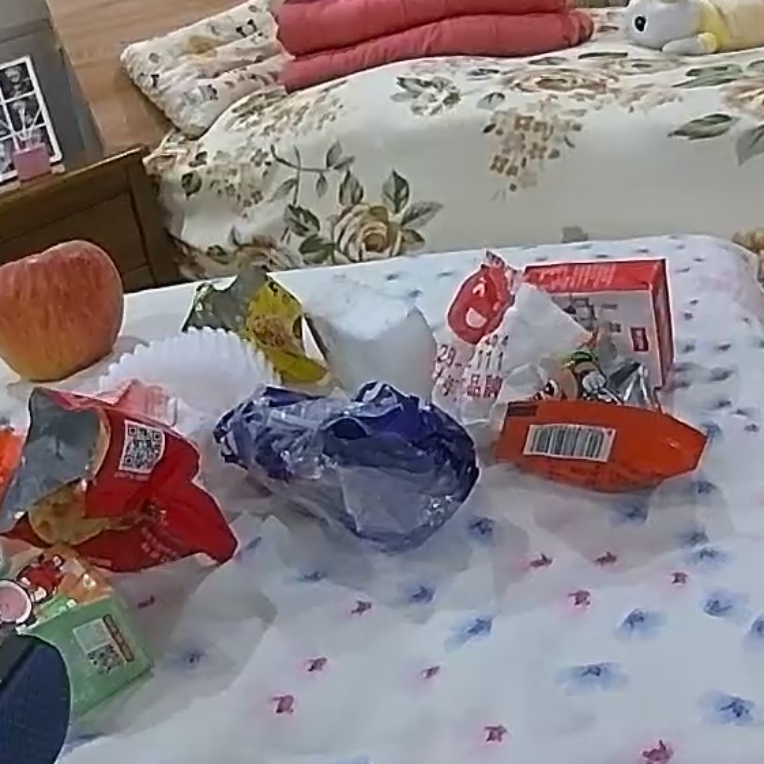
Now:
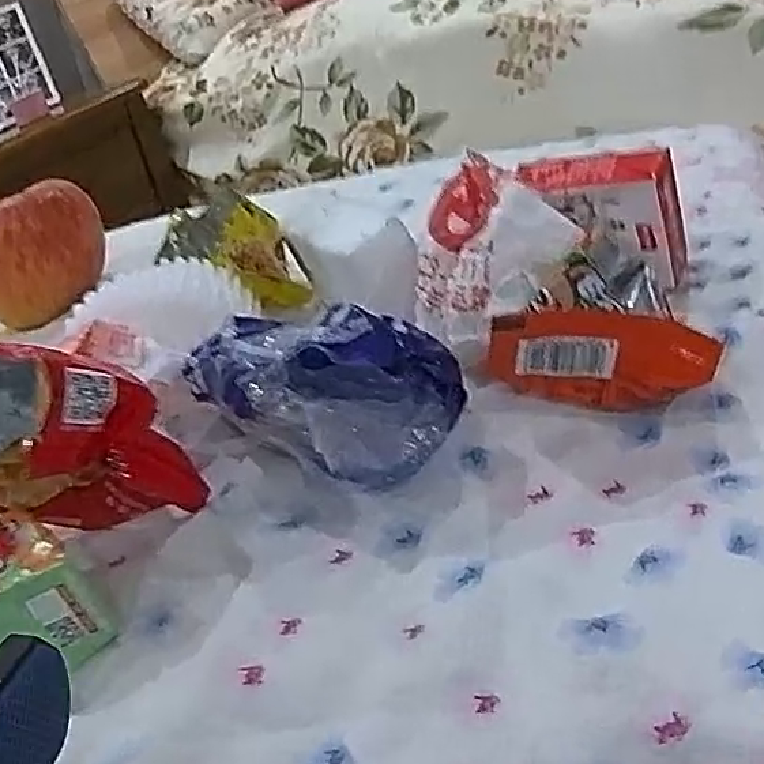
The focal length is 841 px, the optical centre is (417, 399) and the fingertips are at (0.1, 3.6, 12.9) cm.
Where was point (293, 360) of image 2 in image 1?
[328, 429]
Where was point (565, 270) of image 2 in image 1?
[571, 366]
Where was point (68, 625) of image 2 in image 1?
[108, 654]
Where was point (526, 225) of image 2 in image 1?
[538, 323]
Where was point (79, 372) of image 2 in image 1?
[135, 425]
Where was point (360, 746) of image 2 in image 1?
out of view
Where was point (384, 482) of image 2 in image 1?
[401, 544]
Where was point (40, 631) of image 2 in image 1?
[80, 657]
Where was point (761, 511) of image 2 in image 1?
[735, 582]
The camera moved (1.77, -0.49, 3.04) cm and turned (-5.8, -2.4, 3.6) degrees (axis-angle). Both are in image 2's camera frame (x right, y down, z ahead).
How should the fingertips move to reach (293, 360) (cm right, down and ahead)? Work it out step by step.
Same point in image 1: (328, 429)
Lens distortion: small
Without the rotation = (328, 429) rotated by (5.8, 2.4, -3.6) degrees = (363, 348)
Shift in x = 363 - 293 = 70 px
Pixels from centre = 363 - 417 = -54 px
Depth = (focal length * move right - pixels from centre * move ahead) / shift = (841 * 1.77 - (-54) * 3.04) / 70 = (1488.57 - (-164.16)) / 70 = 1652.73 / 70 = 23.6 cm
Right of the camera = (x - centre x) * depth / focal length = (293 - 417) * 23.6 / 841 = -3.5 cm
Down from the camera = (y - centre y) * depth / focal length = (360 - 399) * 23.6 / 841 = -1.1 cm
From the fingertips = (right, down, depth) - fingertips = (-3.5, -1.1, 23.6) - (0.1, 3.6, 12.9) = (-3.6, -4.7, 10.7) cm
Would closing now pinch that exact spot? no
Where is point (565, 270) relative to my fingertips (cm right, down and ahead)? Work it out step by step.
Same point in image 1: (571, 366)
Lens distortion: small
Without the rotation = (571, 366) rotated by (5.8, 2.4, -3.6) degrees = (604, 269)
Shift in x = 604 - 565 = 39 px
Pixels from centre = 604 - 417 = 187 px
Depth = (focal length * move right - pixels from centre * move ahead) / shift = (841 * 1.77 - 187 * 3.04) / 39 = (1488.57 - 568.48) / 39 = 920.09 / 39 = 23.6 cm
Right of the camera ≈ 4.3 cm
Down from the camera ≈ -3.7 cm
From the fingertips = (right, down, depth) - fingertips = (4.3, -3.7, 23.6) - (0.1, 3.6, 12.9) = (4.2, -7.3, 10.7) cm
Would closing now pinch that exact spot? no
